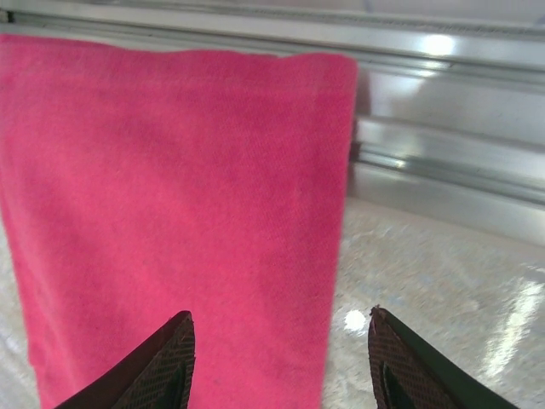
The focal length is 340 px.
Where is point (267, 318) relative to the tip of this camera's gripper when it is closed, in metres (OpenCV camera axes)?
(-0.006, 0.018, 0.063)

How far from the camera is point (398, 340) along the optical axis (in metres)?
0.072

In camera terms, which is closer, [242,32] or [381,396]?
[381,396]

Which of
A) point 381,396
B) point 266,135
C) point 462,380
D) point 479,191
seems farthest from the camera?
point 266,135

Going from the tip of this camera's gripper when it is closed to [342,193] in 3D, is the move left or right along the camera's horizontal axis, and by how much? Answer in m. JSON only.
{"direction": "right", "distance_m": 0.023}

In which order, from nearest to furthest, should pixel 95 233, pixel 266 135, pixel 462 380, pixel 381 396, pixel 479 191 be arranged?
pixel 462 380 < pixel 381 396 < pixel 479 191 < pixel 266 135 < pixel 95 233

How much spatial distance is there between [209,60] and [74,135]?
0.307 ft

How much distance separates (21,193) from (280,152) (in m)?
0.186

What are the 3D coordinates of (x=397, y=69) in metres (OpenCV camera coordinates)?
(0.052, -0.059, 0.143)

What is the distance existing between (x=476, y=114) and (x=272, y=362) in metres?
0.144

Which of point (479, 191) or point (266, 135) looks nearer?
point (479, 191)

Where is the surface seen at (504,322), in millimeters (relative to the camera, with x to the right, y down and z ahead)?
(80, 41, 116)

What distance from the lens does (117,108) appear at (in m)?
0.165

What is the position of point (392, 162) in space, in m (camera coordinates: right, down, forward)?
(0.043, -0.016, 0.124)

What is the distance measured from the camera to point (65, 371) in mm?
247

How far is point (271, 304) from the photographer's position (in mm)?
155

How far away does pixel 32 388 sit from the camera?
277 millimetres

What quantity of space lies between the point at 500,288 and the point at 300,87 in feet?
0.332

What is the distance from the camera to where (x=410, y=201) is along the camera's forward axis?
0.402 ft

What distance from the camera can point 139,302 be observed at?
0.194 meters

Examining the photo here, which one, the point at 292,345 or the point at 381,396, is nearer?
the point at 381,396

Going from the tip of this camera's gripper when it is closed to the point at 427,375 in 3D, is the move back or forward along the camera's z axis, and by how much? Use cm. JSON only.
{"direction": "back", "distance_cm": 3.5}

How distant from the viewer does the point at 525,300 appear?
111mm

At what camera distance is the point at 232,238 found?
0.155 m

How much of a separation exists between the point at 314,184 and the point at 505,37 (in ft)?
0.305

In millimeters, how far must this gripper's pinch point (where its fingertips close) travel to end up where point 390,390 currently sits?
31

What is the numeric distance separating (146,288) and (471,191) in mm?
167
